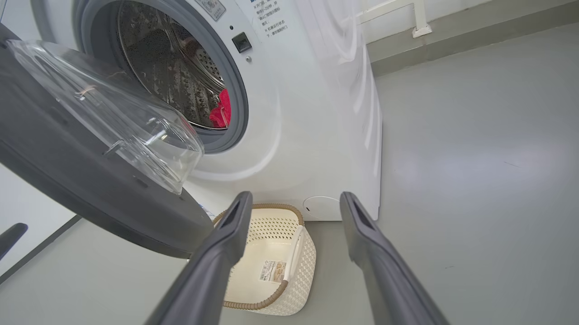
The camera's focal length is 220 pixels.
Q: Which would the camera see as farther away: the spot at (350, 143) or the spot at (306, 202)?
A: The spot at (306, 202)
Q: how far the spot at (225, 149) from the spot at (99, 278)
A: 0.933 m
Q: What's the depth to the spot at (366, 183)?
A: 0.440 m
Q: Camera distance of the spot at (262, 210)?
A: 0.575 m
Q: Say whether the spot at (400, 135) is located less than 0.46 m from the camera that shot this.
A: No
Q: In this image, which is closer: the spot at (225, 149) or the spot at (99, 278)?
A: The spot at (225, 149)
